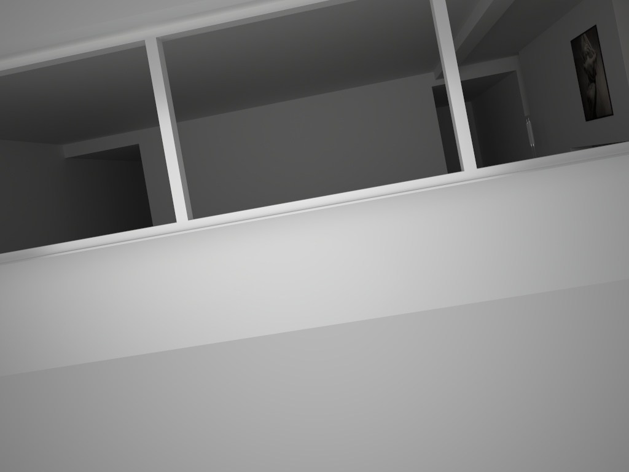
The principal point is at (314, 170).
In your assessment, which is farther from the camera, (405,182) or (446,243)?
(446,243)

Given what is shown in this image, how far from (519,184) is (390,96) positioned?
18.3 ft

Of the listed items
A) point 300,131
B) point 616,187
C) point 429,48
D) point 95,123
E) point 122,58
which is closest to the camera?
point 616,187

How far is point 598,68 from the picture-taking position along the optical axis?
19.6 feet

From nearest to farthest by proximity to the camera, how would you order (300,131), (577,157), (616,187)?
(577,157) → (616,187) → (300,131)

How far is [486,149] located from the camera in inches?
482

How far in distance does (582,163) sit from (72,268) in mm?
3776

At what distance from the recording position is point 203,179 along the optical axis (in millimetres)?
9502

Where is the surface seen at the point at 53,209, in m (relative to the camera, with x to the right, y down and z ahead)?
(-4.40, 0.64, 9.11)

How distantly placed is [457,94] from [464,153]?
1.25ft

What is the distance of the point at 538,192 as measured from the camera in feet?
12.3

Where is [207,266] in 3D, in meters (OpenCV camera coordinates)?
(-0.79, 0.70, 3.99)

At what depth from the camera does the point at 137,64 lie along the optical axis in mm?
5380

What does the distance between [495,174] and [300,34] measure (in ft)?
8.76

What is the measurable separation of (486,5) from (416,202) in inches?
93.5

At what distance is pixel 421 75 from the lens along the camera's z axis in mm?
9132

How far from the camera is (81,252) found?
408 cm

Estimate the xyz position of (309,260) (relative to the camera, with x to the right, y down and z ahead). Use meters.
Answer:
(-0.04, 0.64, 3.91)

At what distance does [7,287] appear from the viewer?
4.14 metres

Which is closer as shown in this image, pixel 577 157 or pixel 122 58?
pixel 577 157

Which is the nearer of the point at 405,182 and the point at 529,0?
the point at 405,182

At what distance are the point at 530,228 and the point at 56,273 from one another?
3498mm

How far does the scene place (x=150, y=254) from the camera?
403cm
